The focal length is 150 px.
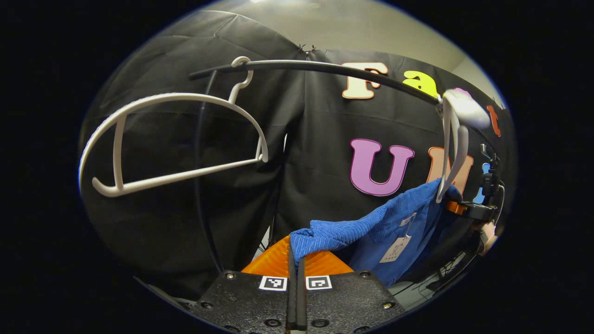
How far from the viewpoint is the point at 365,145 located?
661mm

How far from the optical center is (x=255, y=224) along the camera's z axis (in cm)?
68.9

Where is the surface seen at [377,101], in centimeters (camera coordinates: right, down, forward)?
(41.5, -39.7, 60.7)

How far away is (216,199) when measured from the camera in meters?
0.475

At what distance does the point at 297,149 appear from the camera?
2.733 feet

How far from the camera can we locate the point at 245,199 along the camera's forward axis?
603 mm

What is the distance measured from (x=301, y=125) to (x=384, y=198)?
637 millimetres

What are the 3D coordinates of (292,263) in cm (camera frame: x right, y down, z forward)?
(-0.3, 7.7, 8.7)

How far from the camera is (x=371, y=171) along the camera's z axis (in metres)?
0.650

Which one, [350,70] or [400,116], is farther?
[400,116]

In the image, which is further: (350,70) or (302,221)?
(302,221)

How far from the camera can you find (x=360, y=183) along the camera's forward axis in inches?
26.68

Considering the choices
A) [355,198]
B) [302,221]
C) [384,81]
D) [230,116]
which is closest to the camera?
[384,81]

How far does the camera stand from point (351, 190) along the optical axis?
691mm

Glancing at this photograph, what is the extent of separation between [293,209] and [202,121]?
2.491 feet

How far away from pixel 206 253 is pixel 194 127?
0.553 m

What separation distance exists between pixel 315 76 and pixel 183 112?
812mm

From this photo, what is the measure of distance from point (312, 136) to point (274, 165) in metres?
0.276

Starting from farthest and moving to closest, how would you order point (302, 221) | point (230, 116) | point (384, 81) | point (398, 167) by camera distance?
point (302, 221)
point (398, 167)
point (230, 116)
point (384, 81)

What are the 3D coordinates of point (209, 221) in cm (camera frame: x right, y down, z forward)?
(-32.1, 21.6, 44.7)

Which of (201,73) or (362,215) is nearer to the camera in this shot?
(201,73)

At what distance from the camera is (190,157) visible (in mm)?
356

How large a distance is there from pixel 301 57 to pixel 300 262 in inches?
45.60
